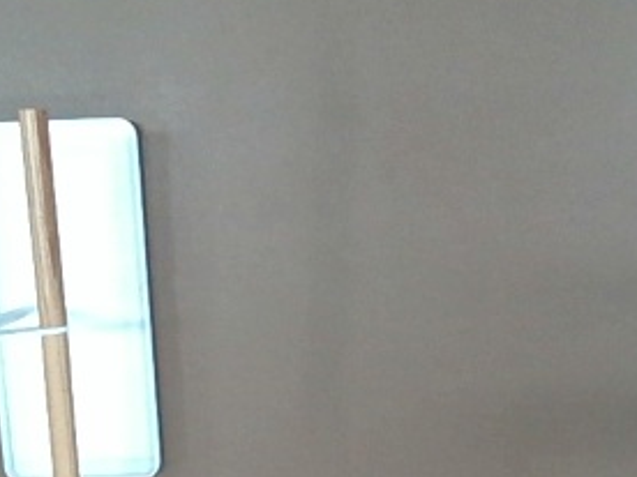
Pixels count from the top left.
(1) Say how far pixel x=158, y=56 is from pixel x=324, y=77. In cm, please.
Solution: Just about 10.8 cm.
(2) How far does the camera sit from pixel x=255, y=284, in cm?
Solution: It's roughly 60.4 cm from the lens.
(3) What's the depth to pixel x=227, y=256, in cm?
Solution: 60.4 cm from the camera.
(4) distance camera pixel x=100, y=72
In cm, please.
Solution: I'd say 60.4 cm.
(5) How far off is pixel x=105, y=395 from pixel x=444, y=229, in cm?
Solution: Approximately 25.5 cm.
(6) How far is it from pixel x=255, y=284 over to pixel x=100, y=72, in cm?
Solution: Just about 16.9 cm.
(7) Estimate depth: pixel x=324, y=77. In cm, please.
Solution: The depth is 59.6 cm.
